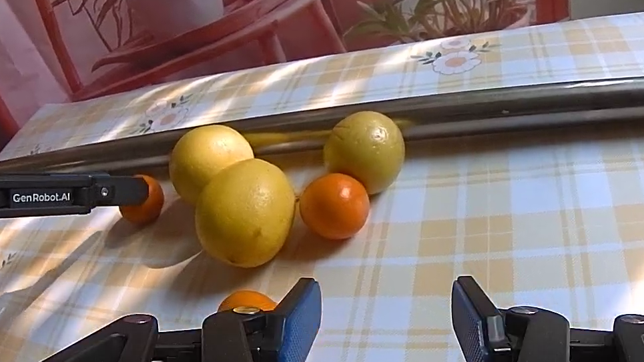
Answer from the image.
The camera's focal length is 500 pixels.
From the camera's view, the space between the yellow citrus fruit near 203,151 and the dull yellow lemon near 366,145 lies on which side of the yellow citrus fruit near 203,151, left or right? Answer: right
If you flipped this picture across its horizontal axis, on which side of the dull yellow lemon would the yellow citrus fruit near 203,151 be: left or right? Answer: left
If you swept your eyes up from the bottom edge of the picture, which of the dull yellow lemon or the tangerine near 333,205 would you come to first? Answer: the tangerine
